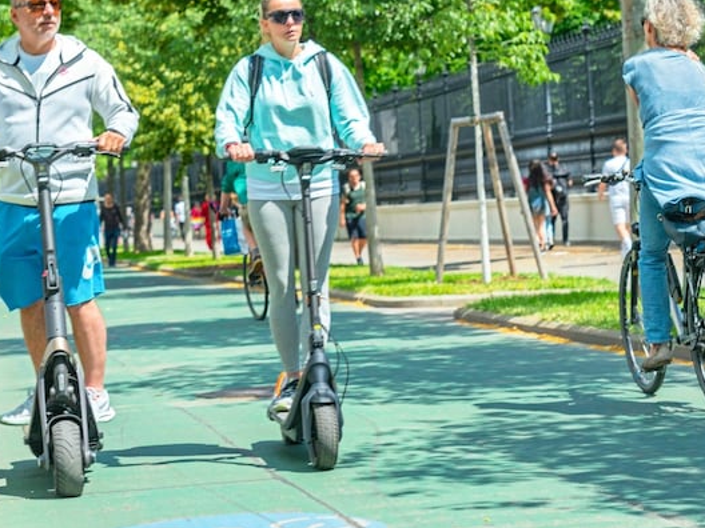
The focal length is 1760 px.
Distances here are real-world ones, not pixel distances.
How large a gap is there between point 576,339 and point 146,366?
10.1 feet

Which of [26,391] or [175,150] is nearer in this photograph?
[26,391]

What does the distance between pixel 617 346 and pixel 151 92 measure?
93.3 ft

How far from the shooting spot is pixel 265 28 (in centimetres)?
778

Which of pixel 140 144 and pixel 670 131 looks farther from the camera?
pixel 140 144

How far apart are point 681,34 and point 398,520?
3.53m

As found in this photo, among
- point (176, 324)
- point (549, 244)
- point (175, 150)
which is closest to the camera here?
point (176, 324)

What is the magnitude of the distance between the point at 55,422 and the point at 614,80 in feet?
75.1

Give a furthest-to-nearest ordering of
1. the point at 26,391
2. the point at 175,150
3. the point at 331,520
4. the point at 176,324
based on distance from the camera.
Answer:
the point at 175,150 → the point at 176,324 → the point at 26,391 → the point at 331,520

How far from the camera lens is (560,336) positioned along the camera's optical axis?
12920 mm

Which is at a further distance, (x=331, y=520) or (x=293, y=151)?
(x=293, y=151)

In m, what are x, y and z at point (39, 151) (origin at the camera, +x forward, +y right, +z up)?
(7.00, -1.24, 0.45)

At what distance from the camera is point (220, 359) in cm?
1267

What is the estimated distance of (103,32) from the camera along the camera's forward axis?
42.4 meters

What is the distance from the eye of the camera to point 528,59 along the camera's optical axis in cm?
2410

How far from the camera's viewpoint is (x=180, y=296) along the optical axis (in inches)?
901

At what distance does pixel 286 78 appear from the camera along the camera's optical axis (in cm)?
780

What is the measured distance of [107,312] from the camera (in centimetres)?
1995

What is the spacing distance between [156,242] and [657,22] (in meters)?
64.8

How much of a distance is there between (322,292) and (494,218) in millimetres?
28496

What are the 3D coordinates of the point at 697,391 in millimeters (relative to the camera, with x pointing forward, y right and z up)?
(9320, 1838, -679)

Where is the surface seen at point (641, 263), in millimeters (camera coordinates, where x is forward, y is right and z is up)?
(8747, 1445, 3)

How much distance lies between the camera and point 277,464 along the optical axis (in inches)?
297
